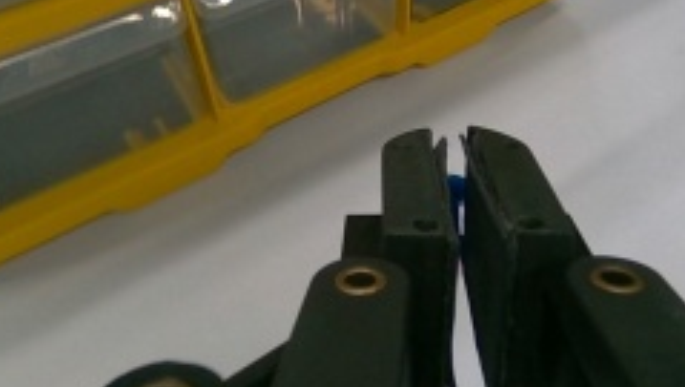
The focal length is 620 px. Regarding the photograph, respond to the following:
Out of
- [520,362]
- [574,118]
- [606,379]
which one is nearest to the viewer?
[606,379]

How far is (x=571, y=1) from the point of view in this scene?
0.415 metres

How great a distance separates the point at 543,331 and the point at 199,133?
263mm

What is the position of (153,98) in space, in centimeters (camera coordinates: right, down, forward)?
(-8.9, -4.5, 29.9)

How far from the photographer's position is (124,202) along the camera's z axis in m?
0.315

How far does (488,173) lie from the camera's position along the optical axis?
92mm

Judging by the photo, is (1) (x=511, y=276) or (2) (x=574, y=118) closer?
(1) (x=511, y=276)

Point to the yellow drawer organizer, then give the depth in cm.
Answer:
(210, 18), 27.1 cm

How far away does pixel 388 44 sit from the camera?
355mm

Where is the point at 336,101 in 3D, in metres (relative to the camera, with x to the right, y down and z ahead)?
(-0.003, -0.054, 0.364)

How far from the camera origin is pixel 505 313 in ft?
0.265

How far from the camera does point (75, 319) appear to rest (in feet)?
0.952

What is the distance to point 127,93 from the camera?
28.9cm

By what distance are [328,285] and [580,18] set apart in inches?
15.37

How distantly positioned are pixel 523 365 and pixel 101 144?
264 millimetres

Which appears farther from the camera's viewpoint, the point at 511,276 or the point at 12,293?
the point at 12,293

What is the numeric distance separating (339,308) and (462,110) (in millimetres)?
303

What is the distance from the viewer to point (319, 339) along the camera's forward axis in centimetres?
6.5
